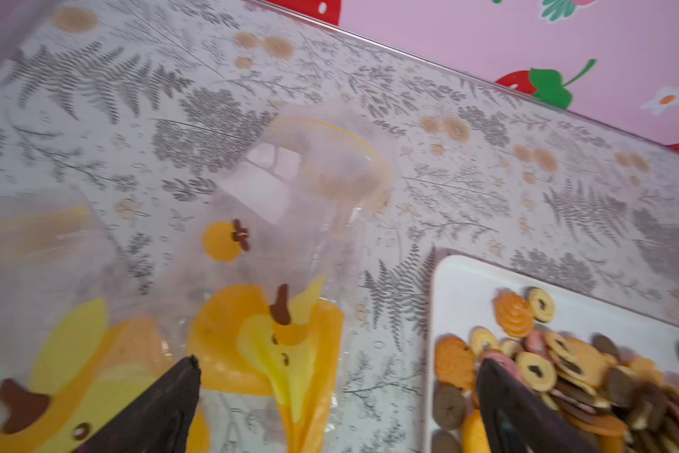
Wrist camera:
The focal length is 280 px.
Compared with the jaws, the white tray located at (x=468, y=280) is off to the right.
Straight-line range from the fingertips to the ziploc bag located at (x=284, y=277): 15.9 cm.
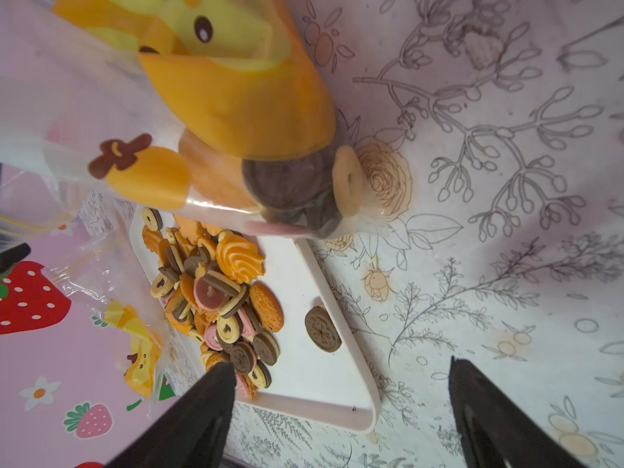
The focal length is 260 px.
Compared with the jaws, the ziploc bag located at (x=167, y=103) is off to the left.
Straight-line range from the fingertips to the white tray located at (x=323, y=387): 15.0 cm.
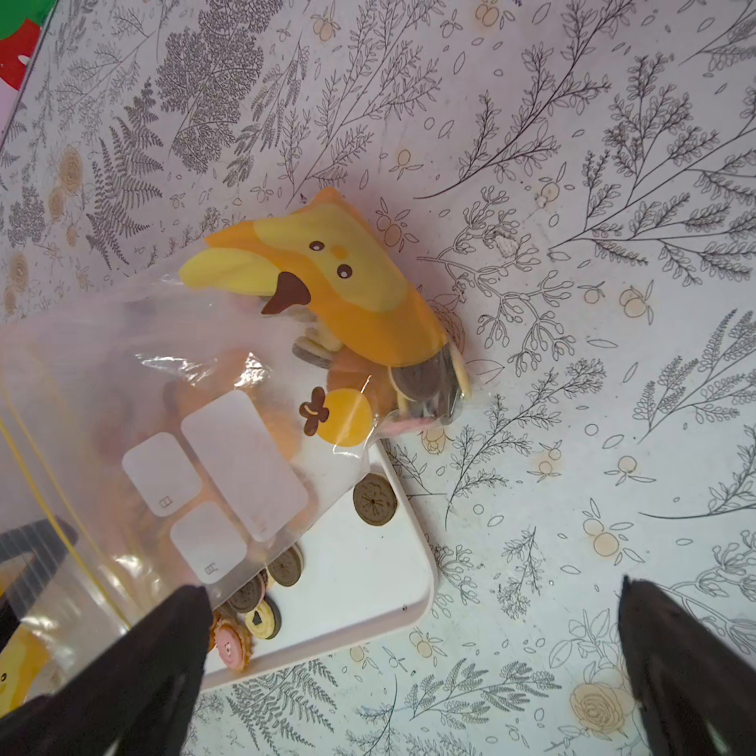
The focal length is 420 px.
Compared with the jaws, the white tray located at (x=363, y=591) is off to the left.
Straight-line range from the fingertips to the ziploc bag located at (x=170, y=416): 12.9 cm.
